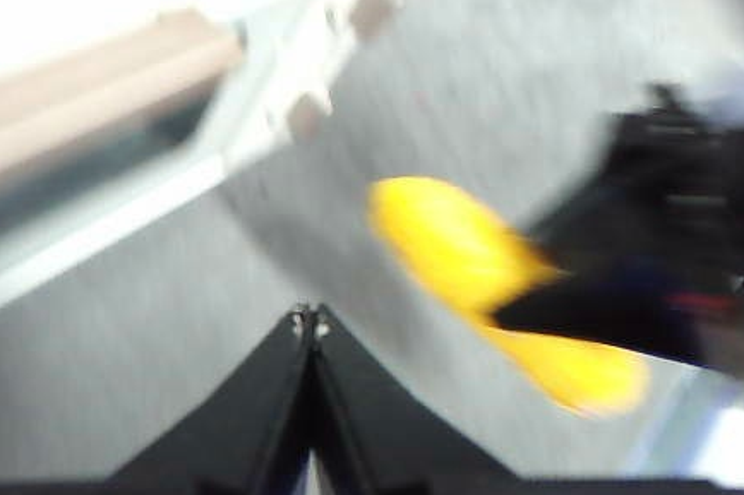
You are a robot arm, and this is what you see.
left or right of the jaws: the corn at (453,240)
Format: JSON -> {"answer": "right"}
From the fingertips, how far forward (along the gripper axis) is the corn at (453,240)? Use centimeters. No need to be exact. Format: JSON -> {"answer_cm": 17}
